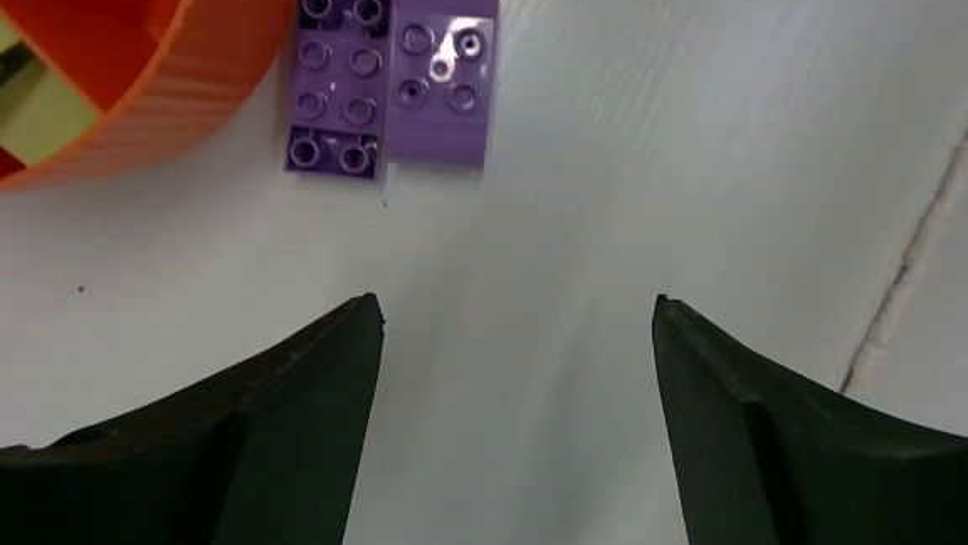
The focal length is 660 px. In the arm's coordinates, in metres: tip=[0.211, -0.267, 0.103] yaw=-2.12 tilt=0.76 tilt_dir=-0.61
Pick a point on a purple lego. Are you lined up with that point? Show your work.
Purple lego: pixel (439, 100)
Where the gripper would land if it went straight down: (510, 251)
Gap right in the image ≈ -0.021 m
Gap up in the image ≈ 0.053 m
Image right, in the arm's axes = (cos(yaw), sin(yaw)) = (cos(-2.12), sin(-2.12)) = (-0.522, -0.853)
Image up, in the arm's axes = (-sin(yaw), cos(yaw)) = (0.853, -0.522)
Move = gap right × image right + gap up × image up = -0.021 × (-0.522, -0.853) + 0.053 × (0.853, -0.522) = (0.056, -0.010) m
Goal = tip + move = (0.211, -0.267) + (0.056, -0.010) = (0.267, -0.277) m
Length of the move = √(0.056² + (-0.010)²) = 0.057 m
Lined up (within 0.02 m)? 0.057 ≥ 0.02, so no
